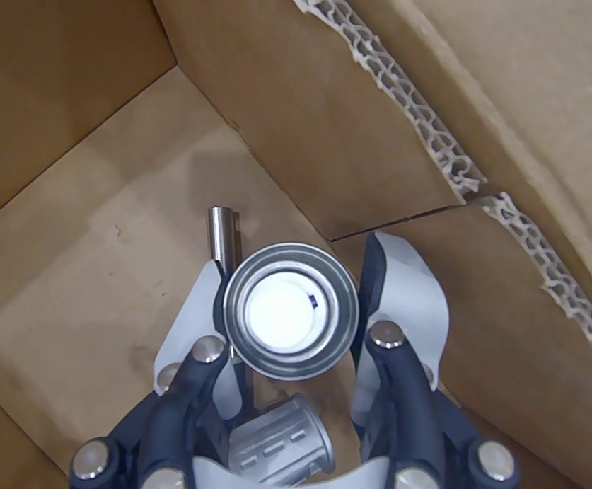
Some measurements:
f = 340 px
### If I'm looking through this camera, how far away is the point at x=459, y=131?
The depth is 6.8cm.

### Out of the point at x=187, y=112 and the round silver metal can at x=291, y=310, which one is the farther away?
Farther: the point at x=187, y=112

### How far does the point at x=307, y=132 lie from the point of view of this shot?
It's 12.2cm away.

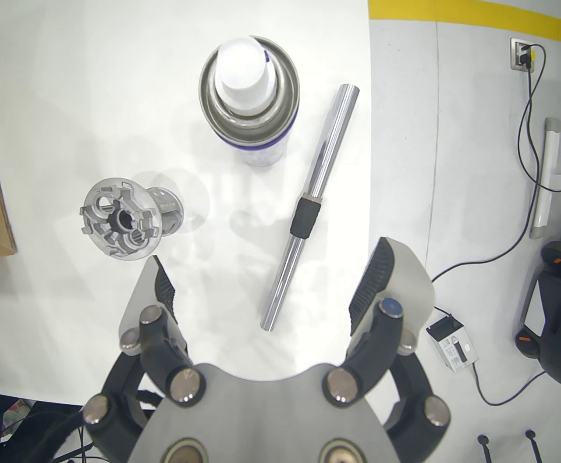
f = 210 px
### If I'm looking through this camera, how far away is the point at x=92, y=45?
The depth is 16.0cm.

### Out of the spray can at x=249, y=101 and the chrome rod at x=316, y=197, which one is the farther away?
Farther: the chrome rod

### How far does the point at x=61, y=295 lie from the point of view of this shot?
It's 22.4cm away.

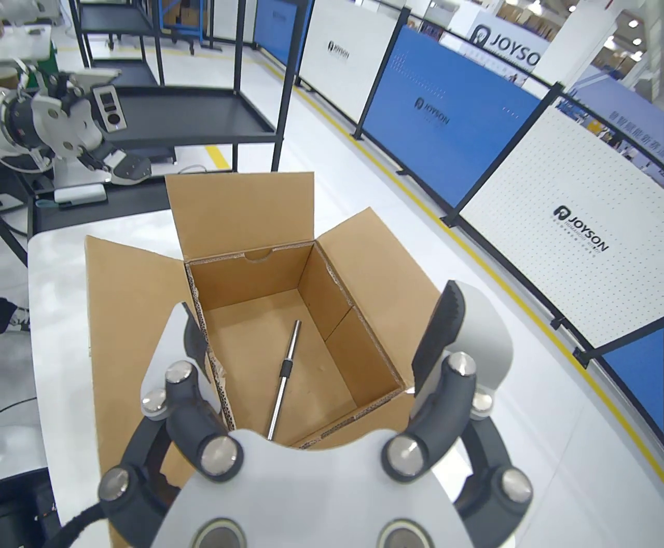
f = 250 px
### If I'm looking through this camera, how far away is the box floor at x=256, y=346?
The depth is 47.7cm.

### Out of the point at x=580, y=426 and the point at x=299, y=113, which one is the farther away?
Farther: the point at x=299, y=113

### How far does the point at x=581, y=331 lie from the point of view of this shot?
It's 171.5cm away.

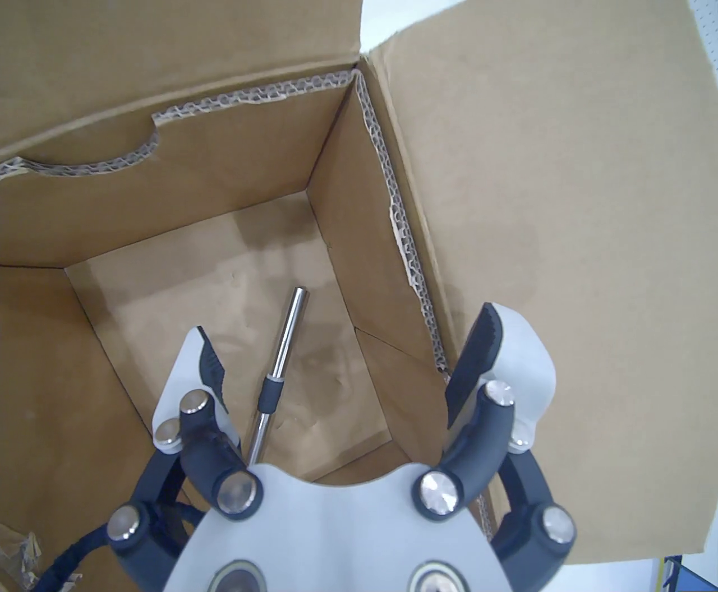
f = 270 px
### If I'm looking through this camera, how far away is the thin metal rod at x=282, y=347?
The depth is 25.1cm.

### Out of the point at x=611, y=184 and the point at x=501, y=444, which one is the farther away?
Farther: the point at x=611, y=184

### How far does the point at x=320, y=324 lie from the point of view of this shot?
It's 27.4cm away.

